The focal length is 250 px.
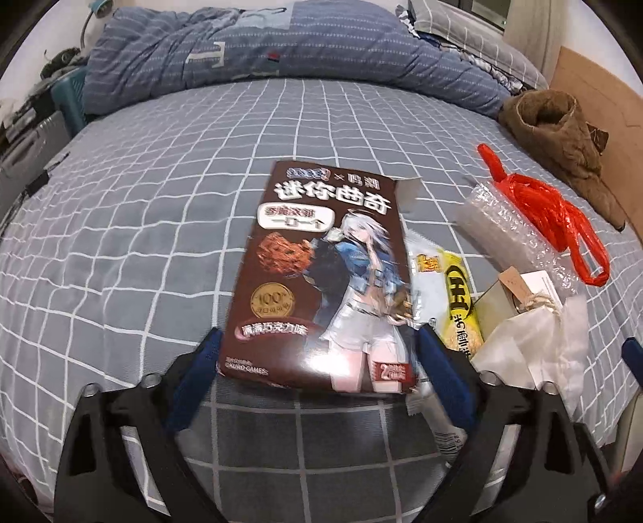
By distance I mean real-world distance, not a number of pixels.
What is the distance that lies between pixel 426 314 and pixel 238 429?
0.120 meters

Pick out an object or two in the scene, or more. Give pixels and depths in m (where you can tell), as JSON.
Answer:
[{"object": "brown cookie box", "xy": [322, 278], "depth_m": 0.121}, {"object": "grey checked bedsheet", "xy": [121, 241], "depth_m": 0.177}, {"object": "yellow-and-white snack wrapper", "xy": [450, 298]}]

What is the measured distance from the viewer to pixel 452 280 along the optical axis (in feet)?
0.523

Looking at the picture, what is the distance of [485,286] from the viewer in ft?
0.573

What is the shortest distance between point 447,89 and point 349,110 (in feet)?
1.454

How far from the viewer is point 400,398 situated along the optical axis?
4.94 inches

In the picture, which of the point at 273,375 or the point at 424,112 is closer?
the point at 273,375

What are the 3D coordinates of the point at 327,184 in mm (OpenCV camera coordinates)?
(6, -54, 161)

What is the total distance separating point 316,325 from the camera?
0.107 meters

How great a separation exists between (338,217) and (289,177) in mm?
49

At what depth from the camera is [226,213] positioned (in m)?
0.201

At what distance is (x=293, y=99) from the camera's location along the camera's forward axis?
17.21 inches

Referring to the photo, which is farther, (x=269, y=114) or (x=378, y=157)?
(x=269, y=114)

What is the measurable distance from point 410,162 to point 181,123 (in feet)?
1.337

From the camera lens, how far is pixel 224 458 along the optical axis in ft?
0.305

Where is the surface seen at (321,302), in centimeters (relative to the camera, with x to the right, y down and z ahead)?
(0.1, 1.8, 11.4)

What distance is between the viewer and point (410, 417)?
0.118m

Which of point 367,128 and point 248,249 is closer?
point 248,249
